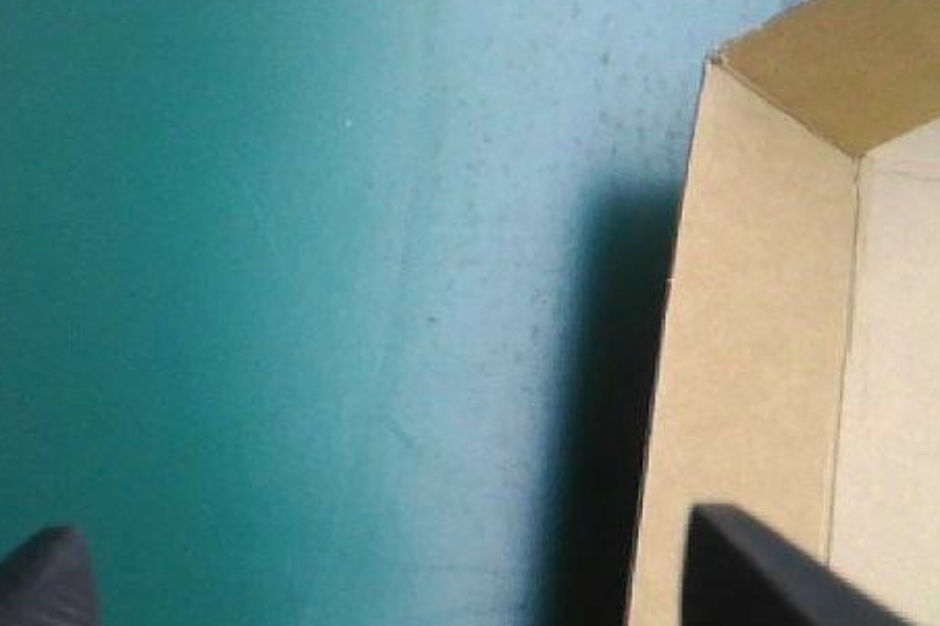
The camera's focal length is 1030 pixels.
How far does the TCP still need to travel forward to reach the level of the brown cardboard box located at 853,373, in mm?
224
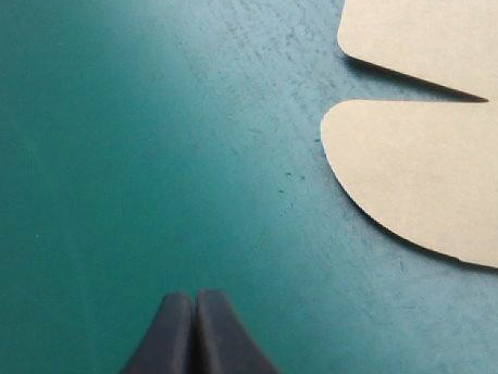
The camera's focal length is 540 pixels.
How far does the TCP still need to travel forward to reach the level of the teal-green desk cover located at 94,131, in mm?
350
